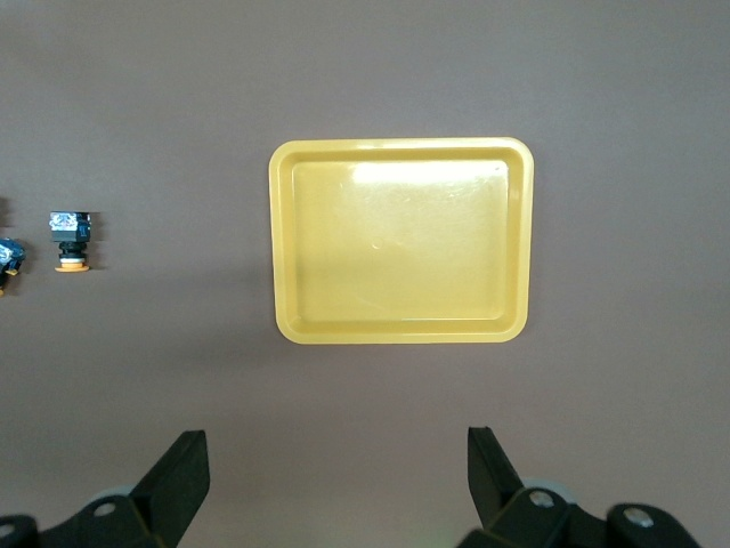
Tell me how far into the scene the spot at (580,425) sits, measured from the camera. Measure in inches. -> 25
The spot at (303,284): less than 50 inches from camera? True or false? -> true
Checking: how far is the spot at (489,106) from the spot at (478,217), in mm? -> 141
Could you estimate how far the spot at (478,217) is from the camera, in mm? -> 586
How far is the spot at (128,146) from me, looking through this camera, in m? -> 0.58
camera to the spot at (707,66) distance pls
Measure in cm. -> 55
